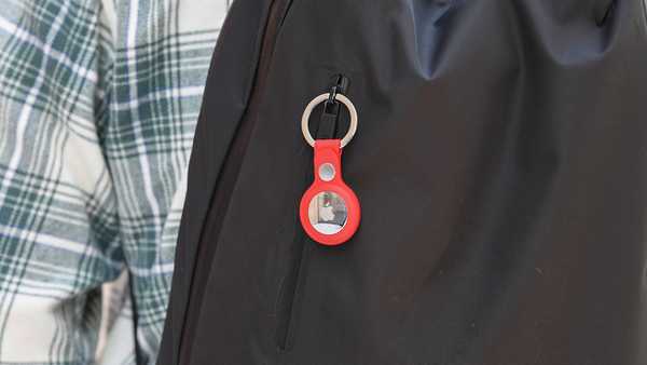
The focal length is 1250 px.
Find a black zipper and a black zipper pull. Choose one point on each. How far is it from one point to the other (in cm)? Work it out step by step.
Black zipper: at (300, 238), depth: about 85.7 cm
Black zipper pull: at (332, 108), depth: about 84.1 cm
Difference across the image: about 9.1 cm
Depth difference = 85.7 - 84.1 = 1.6 cm
Distance = sqrt(difference across the image^2 + depth difference^2) = sqrt(9.1^2 + 1.6^2) = 9.2 cm
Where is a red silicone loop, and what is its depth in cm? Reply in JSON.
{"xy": [335, 187], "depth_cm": 83.1}
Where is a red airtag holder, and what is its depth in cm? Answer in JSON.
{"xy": [329, 184], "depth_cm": 83.3}
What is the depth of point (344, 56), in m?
0.84
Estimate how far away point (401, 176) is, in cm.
83.2
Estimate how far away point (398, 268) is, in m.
0.83
